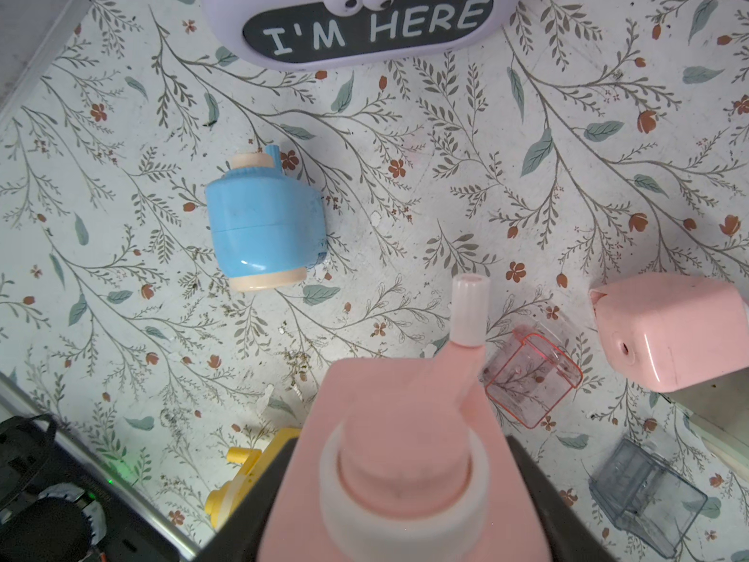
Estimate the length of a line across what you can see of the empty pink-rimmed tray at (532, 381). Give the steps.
True size ≈ 6.9 cm
Opposite edges: (502, 346), (557, 404)
Apparent size = √((557 - 502)² + (404 - 346)²) = 80 px
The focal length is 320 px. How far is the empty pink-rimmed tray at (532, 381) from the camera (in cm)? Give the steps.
Distance from the camera = focal length × true size / apparent size = 320 × 6.9 / 80 = 27.6 cm
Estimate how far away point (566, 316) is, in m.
0.272
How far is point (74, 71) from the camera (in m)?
0.265
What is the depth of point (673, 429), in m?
0.280
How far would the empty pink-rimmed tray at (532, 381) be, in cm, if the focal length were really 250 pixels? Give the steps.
Distance from the camera = focal length × true size / apparent size = 250 × 6.9 / 80 = 21.6 cm
